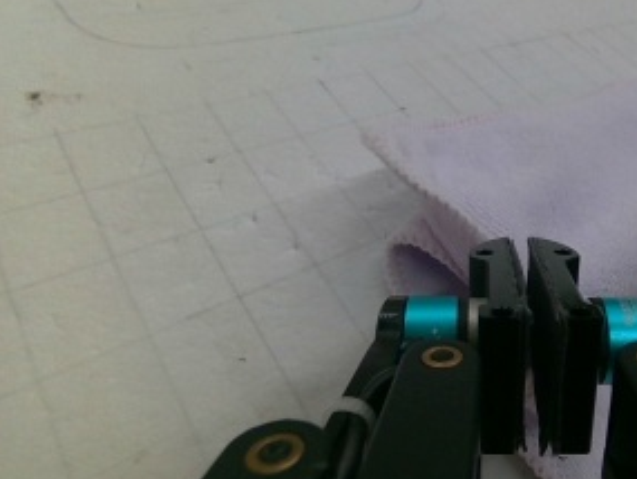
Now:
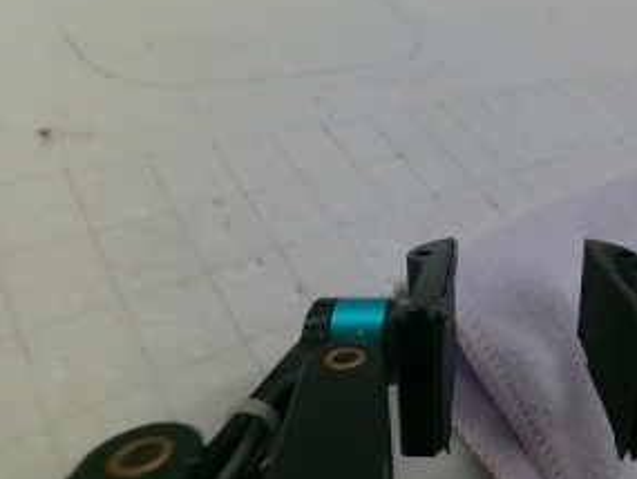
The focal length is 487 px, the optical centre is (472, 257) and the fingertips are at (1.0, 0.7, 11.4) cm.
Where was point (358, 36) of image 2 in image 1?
out of view
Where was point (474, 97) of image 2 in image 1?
[480, 49]
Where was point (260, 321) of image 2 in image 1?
[256, 276]
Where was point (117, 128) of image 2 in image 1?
[108, 90]
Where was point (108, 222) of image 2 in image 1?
[99, 182]
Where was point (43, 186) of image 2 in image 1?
[33, 148]
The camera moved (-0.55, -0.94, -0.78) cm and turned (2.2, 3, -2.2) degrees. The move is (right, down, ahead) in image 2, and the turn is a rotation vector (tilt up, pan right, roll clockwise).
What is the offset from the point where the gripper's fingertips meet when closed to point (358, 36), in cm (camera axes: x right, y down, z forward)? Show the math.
In image 1: out of view, so can't triangulate
Depth by eye ~ 23.2 cm
Right of the camera = (x - centre x) * depth / focal length = (358 - 472) * 23.2 / 487 = -5.4 cm
Down from the camera = (y - centre y) * depth / focal length = (36 - 257) * 23.2 / 487 = -10.5 cm
From the fingertips = (right, down, depth) - fingertips = (-5.4, -10.5, 23.2) - (1.0, 0.7, 11.4) = (-6.4, -11.2, 11.8) cm
Between the fingers? no
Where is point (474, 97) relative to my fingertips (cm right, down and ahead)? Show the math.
In image 1: (480, 49)
Lens distortion: small
Corrected for the turn = (480, 49) rotated by (-2.2, -3, 2.2) degrees = (462, 71)
Shift in y = 71 - 97 = -26 px
Pixels from centre = 71 - 257 = -186 px
Depth = (focal length * move down - pixels from centre * move ahead) / shift = (487 * (-0.94) - (-186) * (-0.78)) / (-26) = (-457.78 - 145.08) / (-26) = -602.86 / (-26) = 23.2 cm
Right of the camera = (x - centre x) * depth / focal length = (474 - 472) * 23.2 / 487 = 0.1 cm
Down from the camera = (y - centre y) * depth / focal length = (97 - 257) * 23.2 / 487 = -7.6 cm
From the fingertips = (right, down, depth) - fingertips = (0.1, -7.6, 23.2) - (1.0, 0.7, 11.4) = (-0.9, -8.3, 11.8) cm
Between the fingers? no
